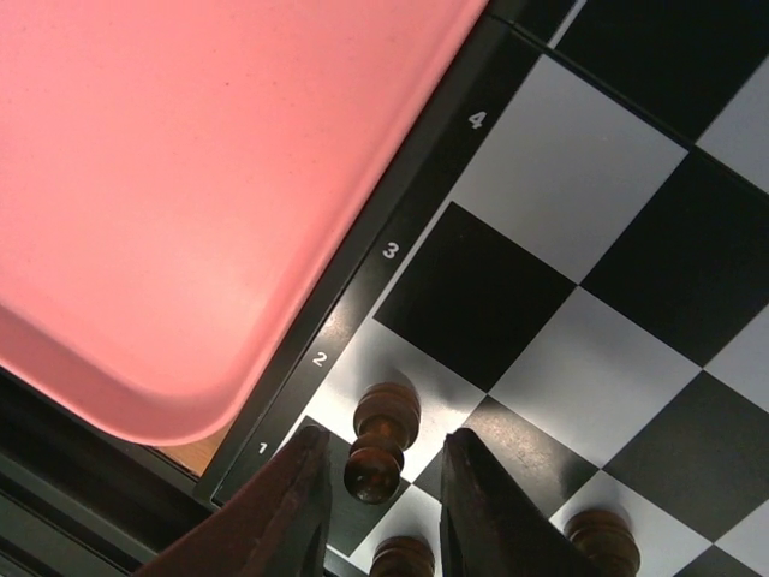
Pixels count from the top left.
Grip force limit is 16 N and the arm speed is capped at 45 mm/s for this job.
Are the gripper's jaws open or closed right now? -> They are open.
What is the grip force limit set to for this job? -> 16 N
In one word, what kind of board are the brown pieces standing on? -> Chessboard
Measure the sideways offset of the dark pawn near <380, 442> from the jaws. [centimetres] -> left: 0.2 cm
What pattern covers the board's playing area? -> It has a checkered pattern of alternating black and light grey squares.
